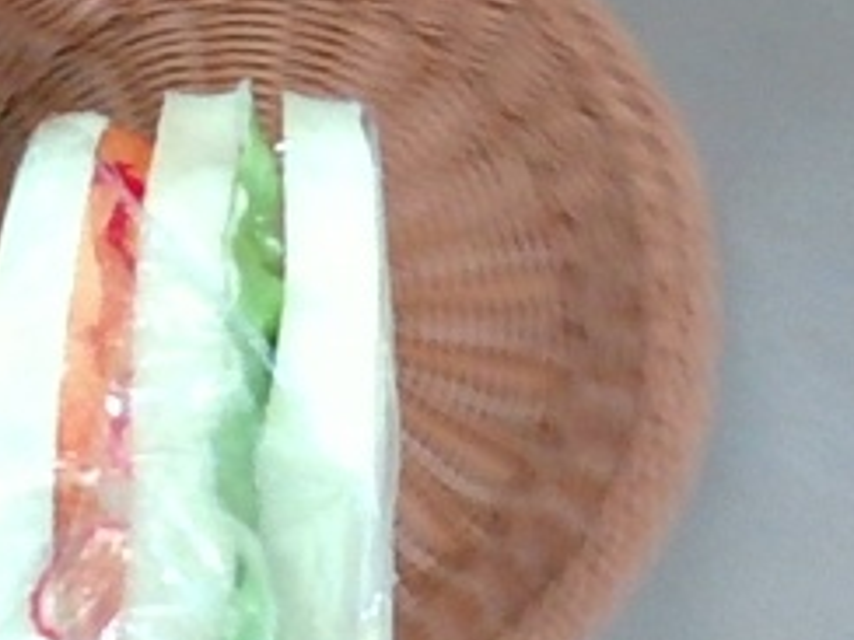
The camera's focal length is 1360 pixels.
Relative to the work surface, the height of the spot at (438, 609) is 0.029 meters.
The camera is 0.469 meters above the work surface.
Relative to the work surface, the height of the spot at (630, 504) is 0.053 meters.
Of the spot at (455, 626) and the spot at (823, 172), the spot at (823, 172) is lower.
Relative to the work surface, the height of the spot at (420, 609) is 0.026 meters.
